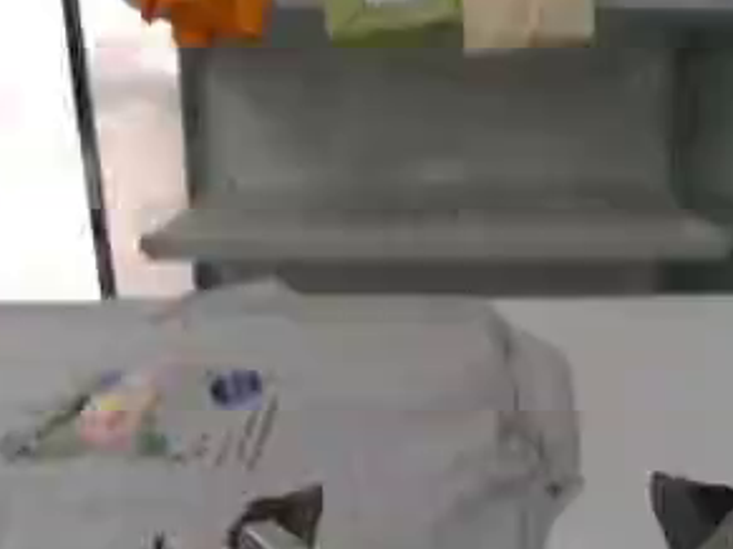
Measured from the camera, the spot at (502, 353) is 52 cm away.
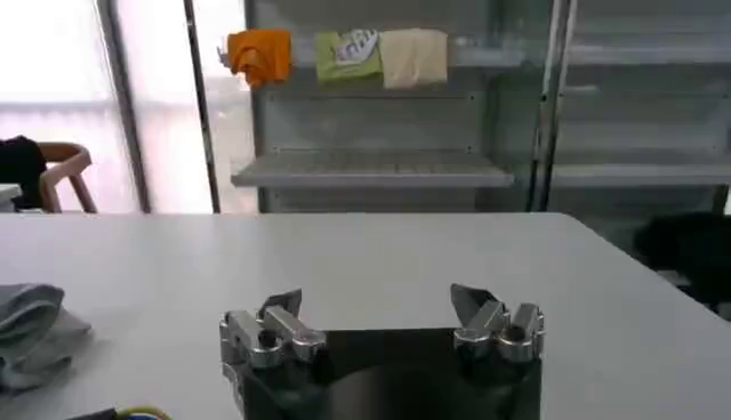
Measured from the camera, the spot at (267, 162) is 136 cm away.
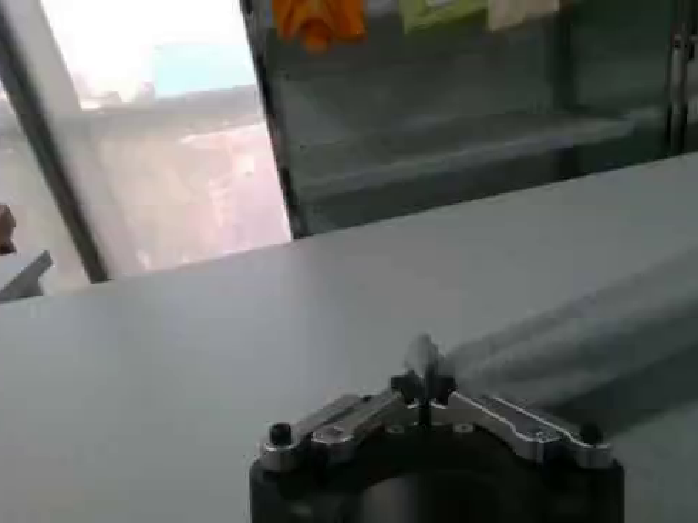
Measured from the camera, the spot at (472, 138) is 123 cm away.
